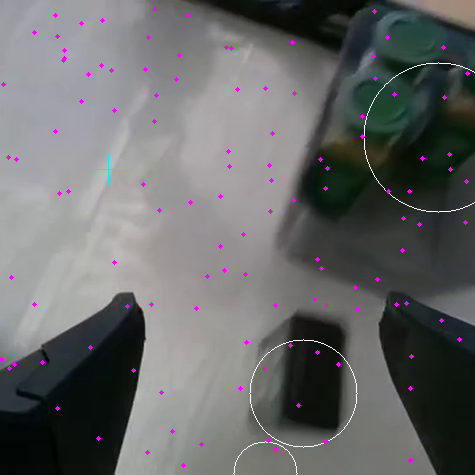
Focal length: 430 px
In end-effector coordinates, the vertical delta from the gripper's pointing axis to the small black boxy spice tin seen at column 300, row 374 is 8 cm down.
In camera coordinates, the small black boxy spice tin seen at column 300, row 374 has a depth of 21 cm.
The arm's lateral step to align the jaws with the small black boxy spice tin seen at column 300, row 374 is 3 cm to the right.
